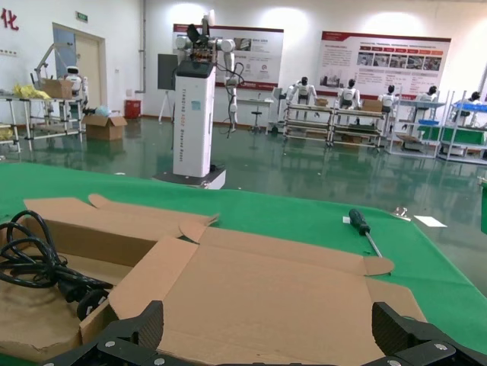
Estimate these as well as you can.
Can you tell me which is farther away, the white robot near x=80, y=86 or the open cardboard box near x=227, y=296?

the white robot

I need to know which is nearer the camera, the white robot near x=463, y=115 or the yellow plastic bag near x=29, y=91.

the yellow plastic bag

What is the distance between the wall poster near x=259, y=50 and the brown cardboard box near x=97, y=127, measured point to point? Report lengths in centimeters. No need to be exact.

367 cm

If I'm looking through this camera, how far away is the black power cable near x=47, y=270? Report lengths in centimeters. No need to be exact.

37 cm

